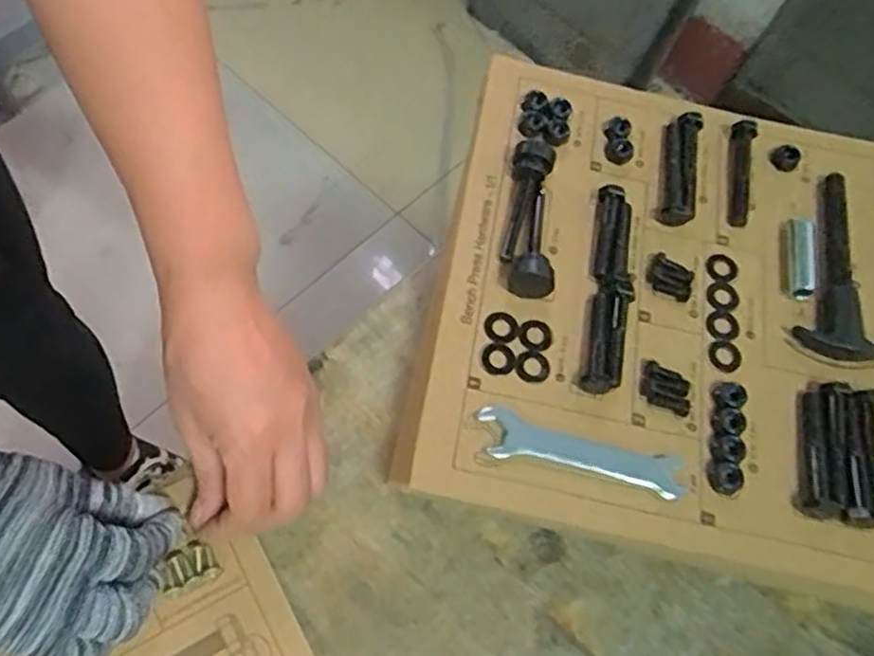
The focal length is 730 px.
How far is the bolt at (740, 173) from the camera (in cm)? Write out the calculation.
Opposite edges: (745, 119), (733, 226)
Real size across the view ≈ 7.2 cm
Apparent size = √((745 − 733)² + (226 − 119)²) = 108 px
Depth = focal length × real size ÷ apparent size = 730 × 7.2 ÷ 108 = 48.7 cm
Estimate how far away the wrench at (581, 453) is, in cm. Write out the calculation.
Opposite edges: (475, 419), (679, 470)
Real size across the view ≈ 11.5 cm
Apparent size = √((679 − 475)² + (470 − 419)²) = 210 px
Depth = focal length × real size ÷ apparent size = 730 × 11.5 ÷ 210 = 40.0 cm
